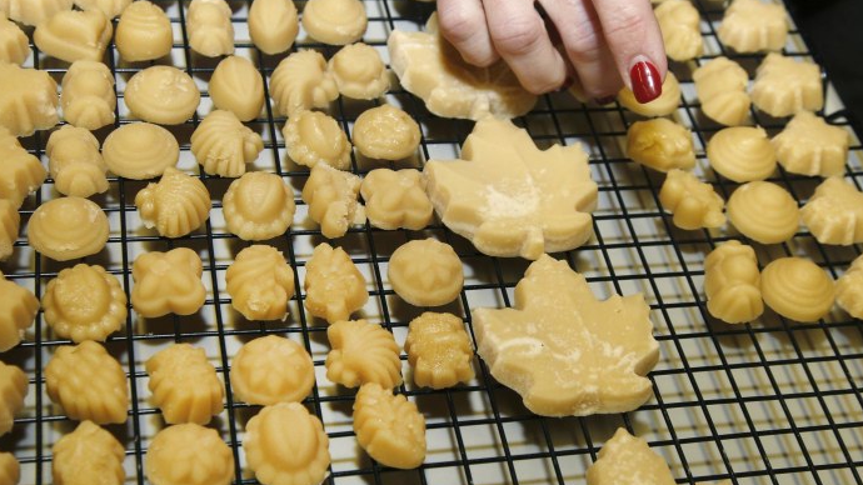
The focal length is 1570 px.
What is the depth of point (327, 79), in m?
0.55
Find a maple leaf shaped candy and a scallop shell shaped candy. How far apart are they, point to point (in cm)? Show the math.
Maple leaf shaped candy: at (569, 345), depth ≈ 49.7 cm
Scallop shell shaped candy: at (797, 289), depth ≈ 52.8 cm
Offset across the image ≈ 8.2 cm
Depth offset = 52.8 − 49.7 = 3.1 cm
Total distance = √(offset across the image² + depth offset²) = √(8.2² + 3.1²) = 8.8 cm
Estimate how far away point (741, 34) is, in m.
0.61
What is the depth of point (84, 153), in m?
0.51
